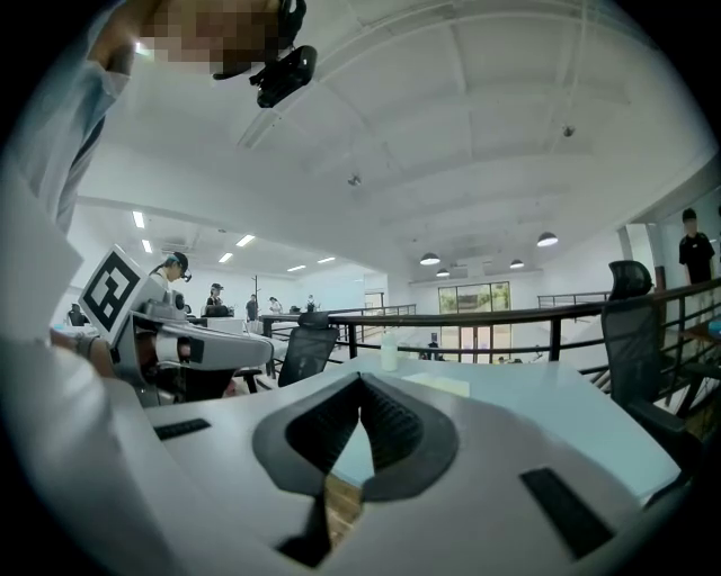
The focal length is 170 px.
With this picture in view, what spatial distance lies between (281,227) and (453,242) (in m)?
5.445

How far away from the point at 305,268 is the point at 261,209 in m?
3.745

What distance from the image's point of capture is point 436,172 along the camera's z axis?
9.686ft

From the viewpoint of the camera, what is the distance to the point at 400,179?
3227 mm

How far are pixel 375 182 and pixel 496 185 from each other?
2.816 m

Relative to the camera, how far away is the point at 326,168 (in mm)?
2671

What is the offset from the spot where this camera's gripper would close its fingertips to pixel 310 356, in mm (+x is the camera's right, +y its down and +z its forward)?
(-387, 469, 1081)

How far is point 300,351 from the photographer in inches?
48.94

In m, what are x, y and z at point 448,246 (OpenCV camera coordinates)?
(3.192, -1.479, 5.809)

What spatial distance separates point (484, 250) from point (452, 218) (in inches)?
91.44

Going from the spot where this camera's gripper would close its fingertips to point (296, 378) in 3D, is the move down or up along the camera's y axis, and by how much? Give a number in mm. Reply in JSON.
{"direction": "down", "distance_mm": 644}

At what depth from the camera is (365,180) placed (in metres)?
3.195

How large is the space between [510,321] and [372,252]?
3.919 meters

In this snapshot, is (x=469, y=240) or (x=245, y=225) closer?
(x=245, y=225)

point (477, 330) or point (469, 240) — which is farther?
point (477, 330)

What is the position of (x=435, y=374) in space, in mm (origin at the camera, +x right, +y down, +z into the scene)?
(344, 416, 716)

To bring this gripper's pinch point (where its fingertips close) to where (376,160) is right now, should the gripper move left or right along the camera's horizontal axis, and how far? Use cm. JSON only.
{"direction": "right", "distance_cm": 26.4}

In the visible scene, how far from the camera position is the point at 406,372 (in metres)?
0.763

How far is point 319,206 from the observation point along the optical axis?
2955 mm

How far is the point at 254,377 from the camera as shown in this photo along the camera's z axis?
1.051 meters

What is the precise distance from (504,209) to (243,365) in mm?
5733

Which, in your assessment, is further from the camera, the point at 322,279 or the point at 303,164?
the point at 322,279

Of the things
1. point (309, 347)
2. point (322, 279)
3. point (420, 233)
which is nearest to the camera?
point (309, 347)

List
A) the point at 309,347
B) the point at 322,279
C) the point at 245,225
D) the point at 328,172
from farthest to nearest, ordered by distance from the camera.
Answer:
the point at 322,279 → the point at 328,172 → the point at 245,225 → the point at 309,347

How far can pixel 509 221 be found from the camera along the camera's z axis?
13.028ft

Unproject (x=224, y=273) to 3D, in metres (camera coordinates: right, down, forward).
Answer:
(-4.505, -0.416, 4.621)

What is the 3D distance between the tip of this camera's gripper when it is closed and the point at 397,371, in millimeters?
797
